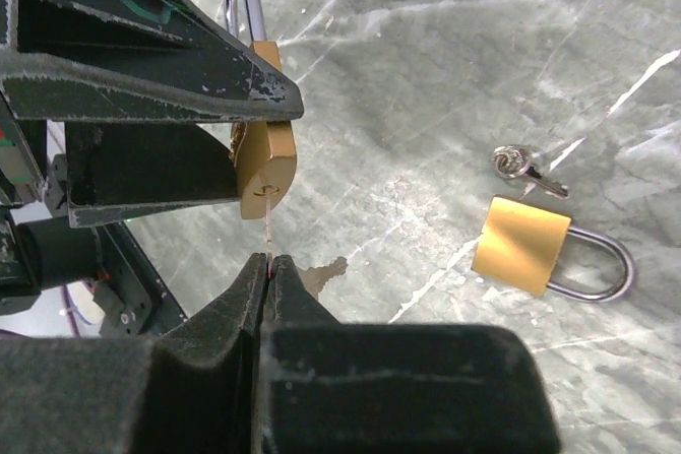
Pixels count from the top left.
Measured across, the brass padlock @ (525, 231) comes to 3 cm.
Straight-line distance, the brass padlock @ (525, 231) to the key @ (514, 165): 3 cm.
